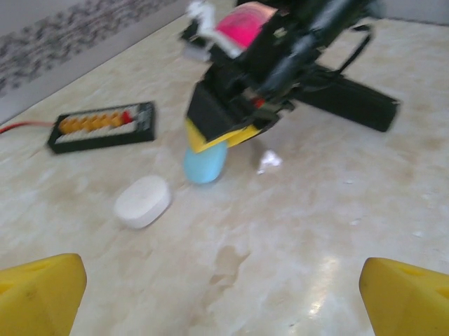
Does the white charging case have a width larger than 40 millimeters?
Yes.
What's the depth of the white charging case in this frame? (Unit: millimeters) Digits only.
272
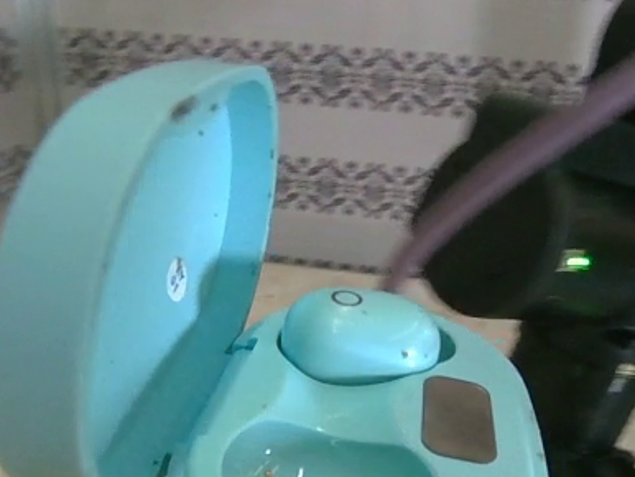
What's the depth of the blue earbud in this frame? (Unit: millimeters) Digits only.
82
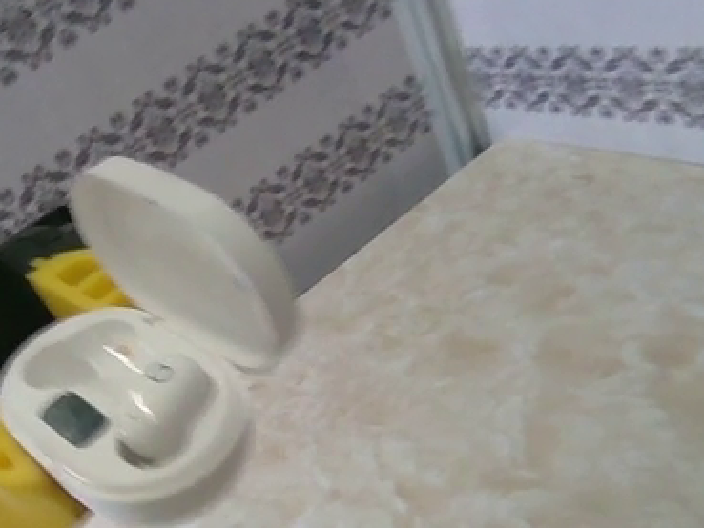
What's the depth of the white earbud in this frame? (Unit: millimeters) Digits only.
141
